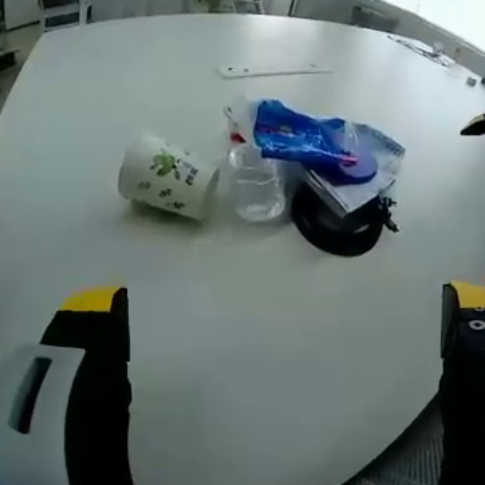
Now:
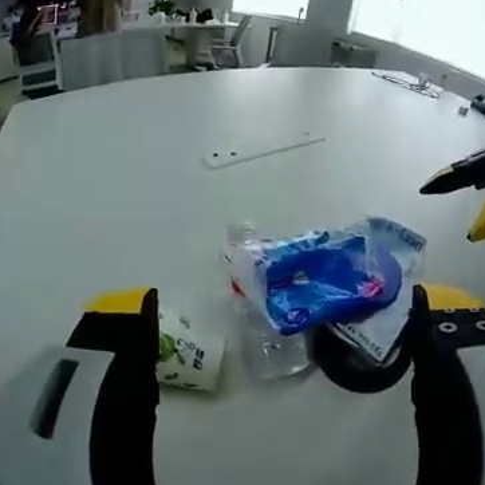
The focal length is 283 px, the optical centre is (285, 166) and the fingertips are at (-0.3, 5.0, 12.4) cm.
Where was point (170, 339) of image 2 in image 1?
[172, 158]
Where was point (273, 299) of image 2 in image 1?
[260, 136]
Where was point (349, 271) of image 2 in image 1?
[328, 142]
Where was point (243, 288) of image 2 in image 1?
[238, 131]
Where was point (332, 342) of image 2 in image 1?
[308, 200]
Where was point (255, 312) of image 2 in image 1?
[245, 154]
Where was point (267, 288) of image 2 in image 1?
[255, 123]
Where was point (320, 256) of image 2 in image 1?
[305, 122]
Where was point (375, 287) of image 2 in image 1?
[350, 158]
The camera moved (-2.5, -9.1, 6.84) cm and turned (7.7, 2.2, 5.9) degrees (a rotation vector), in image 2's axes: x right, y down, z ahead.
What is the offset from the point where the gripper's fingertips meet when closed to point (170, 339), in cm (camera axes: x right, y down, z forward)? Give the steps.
Match in image 1: (172, 158)
Lens distortion: too large to triangulate
Estimated depth ≈ 16.6 cm
Right of the camera ≈ -8.4 cm
Down from the camera ≈ 12.7 cm
From the fingertips = (right, down, depth) - fingertips = (-8.4, 12.7, 16.6) - (-0.3, 5.0, 12.4) = (-8.1, 7.7, 4.2) cm
Would the fingertips close on that exact spot? no
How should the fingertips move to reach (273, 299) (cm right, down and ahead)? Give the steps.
Match in image 1: (260, 136)
Lens distortion: too large to triangulate
Estimated depth ≈ 20.0 cm
Right of the camera ≈ -0.8 cm
Down from the camera ≈ 10.2 cm
From the fingertips = (right, down, depth) - fingertips = (-0.8, 10.2, 20.0) - (-0.3, 5.0, 12.4) = (-0.5, 5.2, 7.6) cm
Would the fingertips close on that exact spot? no
